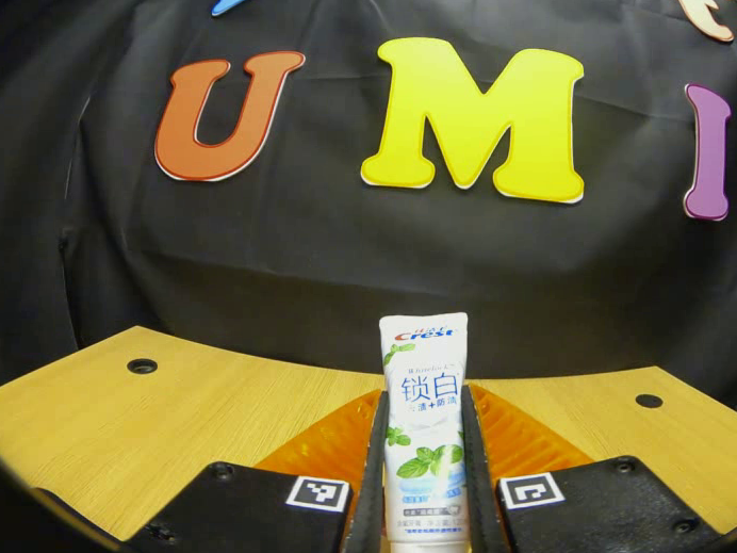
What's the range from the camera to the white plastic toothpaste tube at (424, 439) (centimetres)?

Somewhere near 10.2 centimetres.

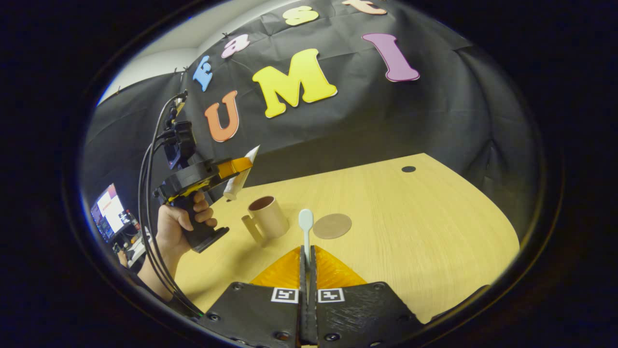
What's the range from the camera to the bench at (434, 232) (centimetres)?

Somewhere near 19.6 centimetres.

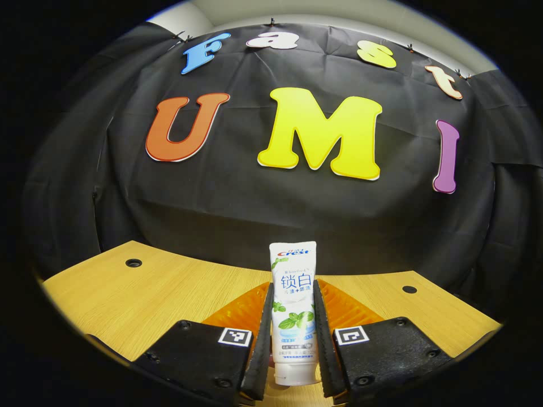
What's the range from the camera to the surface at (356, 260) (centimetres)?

Somewhere near 46.1 centimetres.

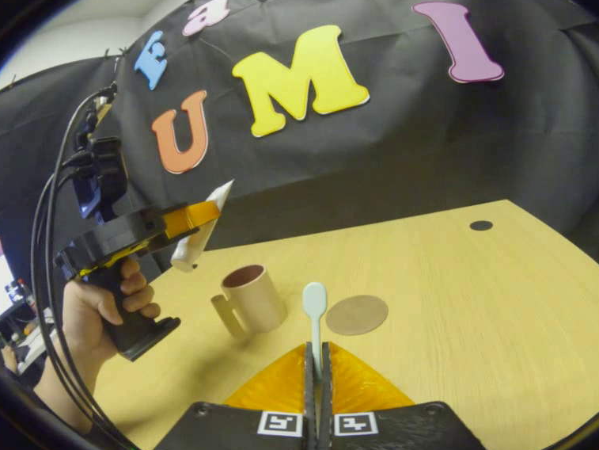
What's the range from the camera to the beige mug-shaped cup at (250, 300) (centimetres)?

Somewhere near 31.5 centimetres.

